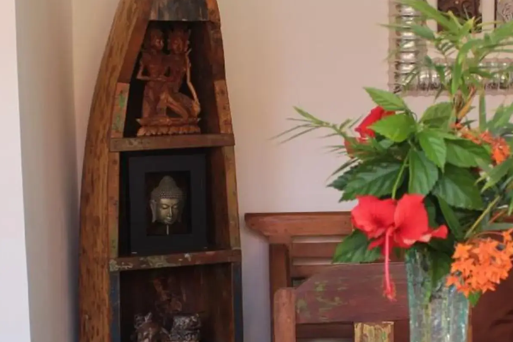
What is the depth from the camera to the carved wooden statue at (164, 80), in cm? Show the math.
Opposite edges: (170, 27), (171, 135)
Physical span parallel to the image plane ≈ 33.0 cm
Apparent span = sqrt((171 - 170)^2 + (135 - 27)^2) = 108 px
Focal length ≈ 1060 px
Distance from the camera = focal length * physical span / apparent span = 1060 * 33.0 / 108 = 323.9 cm
